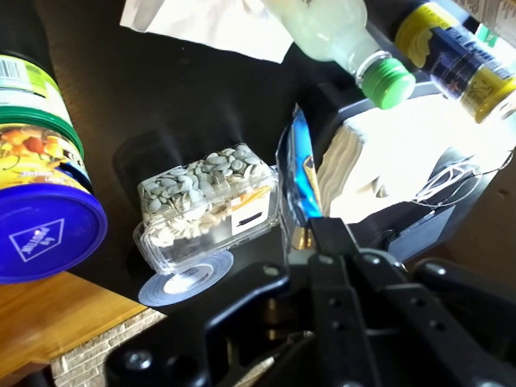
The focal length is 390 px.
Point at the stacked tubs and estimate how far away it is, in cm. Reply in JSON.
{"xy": [8, 160], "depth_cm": 22.3}
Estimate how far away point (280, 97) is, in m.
0.457
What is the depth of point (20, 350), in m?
2.311
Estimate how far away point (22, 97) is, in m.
0.253
